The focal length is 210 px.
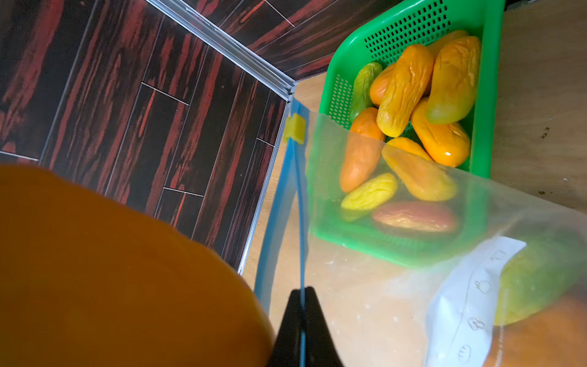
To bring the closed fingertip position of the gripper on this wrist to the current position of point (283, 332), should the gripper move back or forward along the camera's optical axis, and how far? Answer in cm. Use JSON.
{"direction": "back", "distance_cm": 2.7}

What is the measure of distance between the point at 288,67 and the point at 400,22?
14.97 inches

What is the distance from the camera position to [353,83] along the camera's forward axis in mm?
440

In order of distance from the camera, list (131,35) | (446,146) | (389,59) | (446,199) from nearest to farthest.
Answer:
(446,199)
(446,146)
(389,59)
(131,35)

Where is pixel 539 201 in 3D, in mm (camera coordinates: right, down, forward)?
(279, 21, 235)

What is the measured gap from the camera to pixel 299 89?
66.6cm

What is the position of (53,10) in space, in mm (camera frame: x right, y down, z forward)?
(-493, -323, 415)

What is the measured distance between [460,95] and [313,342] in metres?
0.302

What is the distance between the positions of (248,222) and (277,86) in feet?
1.540

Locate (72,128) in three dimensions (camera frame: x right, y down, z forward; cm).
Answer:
(-50.1, -11.1, 45.7)

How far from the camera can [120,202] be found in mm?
529

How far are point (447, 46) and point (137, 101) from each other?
651 millimetres

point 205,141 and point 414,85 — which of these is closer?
point 414,85

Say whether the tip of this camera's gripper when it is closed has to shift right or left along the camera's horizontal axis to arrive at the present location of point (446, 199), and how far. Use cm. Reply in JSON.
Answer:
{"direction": "right", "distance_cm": 18.0}

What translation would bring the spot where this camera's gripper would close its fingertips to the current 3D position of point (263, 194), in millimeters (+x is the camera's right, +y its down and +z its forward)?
(-121, -8, 647)

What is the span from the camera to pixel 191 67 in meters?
0.577

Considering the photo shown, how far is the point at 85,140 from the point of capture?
18.56 inches

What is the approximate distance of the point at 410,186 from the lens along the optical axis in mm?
273

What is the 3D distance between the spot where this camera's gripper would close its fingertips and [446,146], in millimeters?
281

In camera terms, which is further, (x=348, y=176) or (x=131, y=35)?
(x=131, y=35)

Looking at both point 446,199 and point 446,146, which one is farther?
point 446,146

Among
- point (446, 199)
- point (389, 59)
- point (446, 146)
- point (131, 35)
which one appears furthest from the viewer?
point (131, 35)

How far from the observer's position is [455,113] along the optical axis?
25.4 cm

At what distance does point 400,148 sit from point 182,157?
57.0cm

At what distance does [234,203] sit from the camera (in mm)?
722

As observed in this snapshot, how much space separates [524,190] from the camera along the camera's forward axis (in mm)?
251

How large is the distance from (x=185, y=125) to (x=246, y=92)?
0.729 feet
